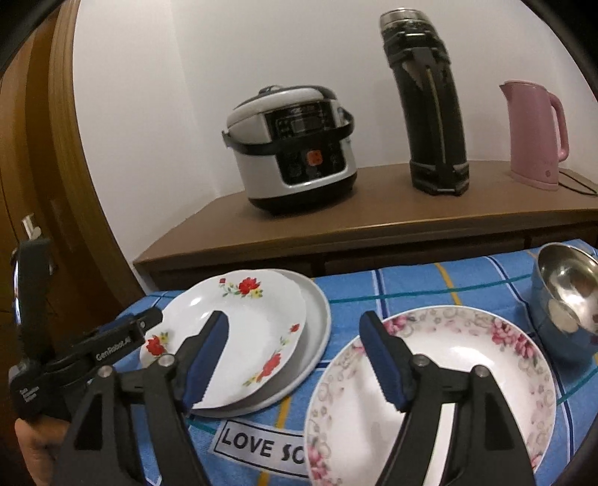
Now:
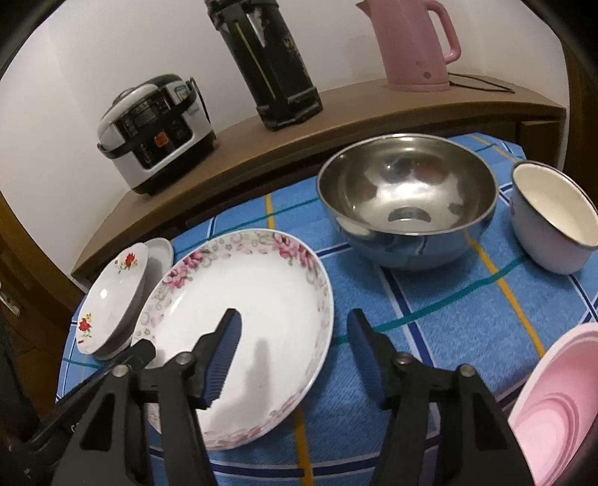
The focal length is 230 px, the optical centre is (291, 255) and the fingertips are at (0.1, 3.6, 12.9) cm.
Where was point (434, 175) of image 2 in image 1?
[585, 288]
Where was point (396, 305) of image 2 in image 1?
[558, 387]
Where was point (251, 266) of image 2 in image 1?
[456, 345]
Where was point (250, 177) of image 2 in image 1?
[417, 239]
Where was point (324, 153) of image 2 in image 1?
[483, 236]
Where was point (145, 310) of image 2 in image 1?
[324, 380]
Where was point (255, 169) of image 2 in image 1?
[425, 232]
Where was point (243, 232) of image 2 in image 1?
[460, 309]
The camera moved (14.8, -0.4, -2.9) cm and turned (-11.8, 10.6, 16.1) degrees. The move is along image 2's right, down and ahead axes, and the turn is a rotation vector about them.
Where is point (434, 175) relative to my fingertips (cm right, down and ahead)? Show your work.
Match in image 1: (585, 288)
Lens distortion: too large to triangulate
Depth ≈ 15.4 cm
Right of the camera ≈ 11.7 cm
Down from the camera ≈ -6.6 cm
From the fingertips = (right, down, depth) − fingertips = (11.7, -6.6, 15.4) − (0.1, 3.6, 12.9) = (11.6, -10.2, 2.5) cm
Between the fingers? no
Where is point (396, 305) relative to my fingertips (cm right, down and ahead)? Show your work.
Match in image 1: (558, 387)
Lens distortion: too large to triangulate
Depth ≈ 13.5 cm
Right of the camera ≈ 6.8 cm
Down from the camera ≈ 3.2 cm
From the fingertips = (right, down, depth) − fingertips = (6.8, 3.2, 13.5) − (0.1, 3.6, 12.9) = (6.7, -0.4, 0.6) cm
Between the fingers? no
